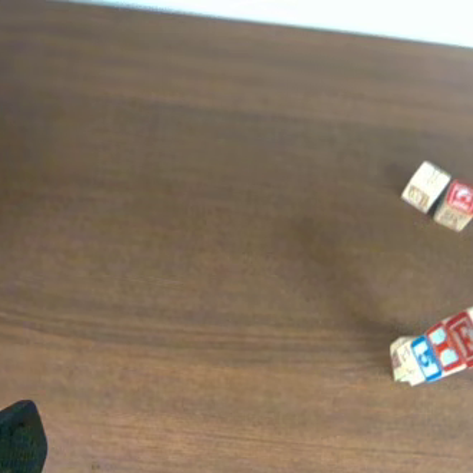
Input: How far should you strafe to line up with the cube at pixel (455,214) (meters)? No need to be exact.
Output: right by 0.17 meters
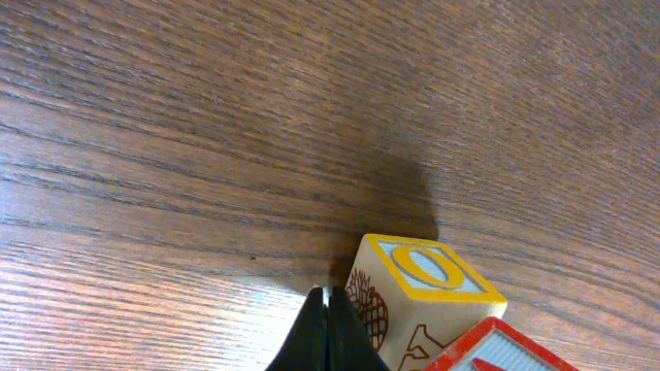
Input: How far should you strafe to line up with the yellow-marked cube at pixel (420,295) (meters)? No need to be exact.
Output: right by 0.02 meters
